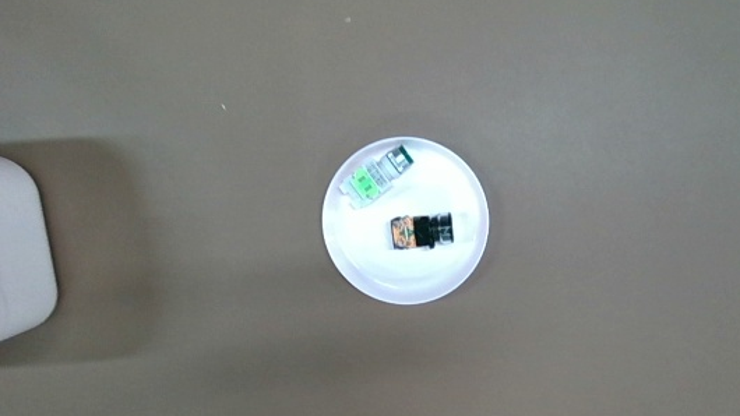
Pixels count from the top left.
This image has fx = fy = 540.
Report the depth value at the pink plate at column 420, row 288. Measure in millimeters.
621 mm
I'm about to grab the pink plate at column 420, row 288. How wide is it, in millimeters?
186 mm
